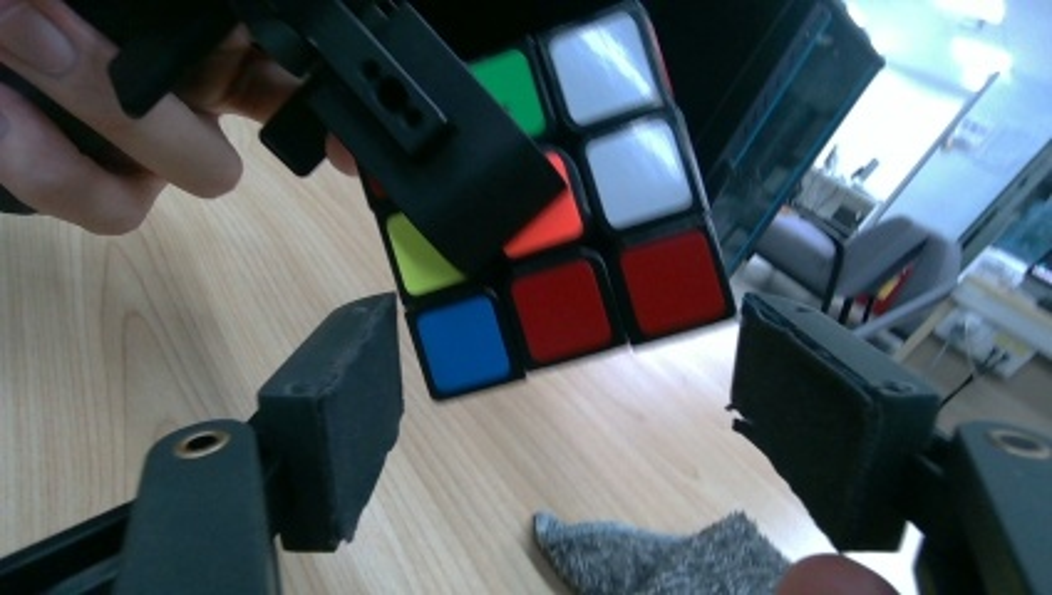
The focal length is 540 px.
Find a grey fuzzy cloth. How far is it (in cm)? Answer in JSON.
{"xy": [611, 559], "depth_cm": 19.0}
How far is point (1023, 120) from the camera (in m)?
3.131
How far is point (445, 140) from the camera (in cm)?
7.1
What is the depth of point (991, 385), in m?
1.218
